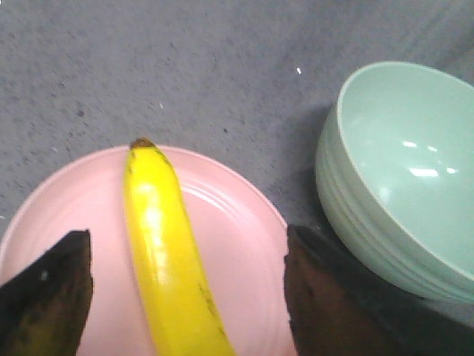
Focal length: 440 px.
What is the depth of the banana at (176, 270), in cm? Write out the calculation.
True size ≈ 3.6 cm
Edge pixels: (139, 285), (201, 261)
Apparent size = √((201 - 139)² + (285 - 261)²) = 66 px
Distance = focal length × true size / apparent size = 440 × 3.6 / 66 = 24.0 cm
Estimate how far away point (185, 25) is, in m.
0.47
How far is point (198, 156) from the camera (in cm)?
33.5
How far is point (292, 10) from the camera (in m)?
0.55
